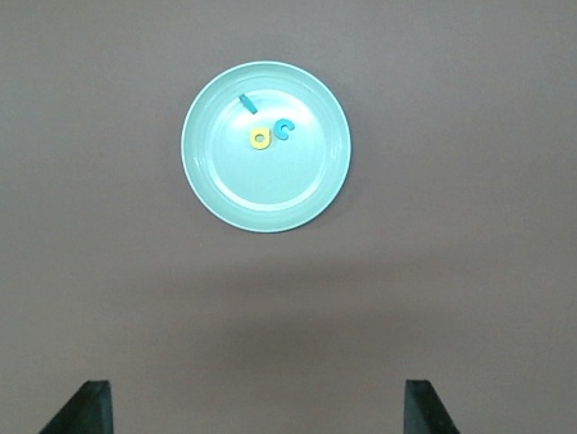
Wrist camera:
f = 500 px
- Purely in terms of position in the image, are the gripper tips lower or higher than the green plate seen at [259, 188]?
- lower
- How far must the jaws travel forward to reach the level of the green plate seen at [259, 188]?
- 43.9cm
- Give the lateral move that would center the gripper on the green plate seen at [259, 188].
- left: 2.8cm
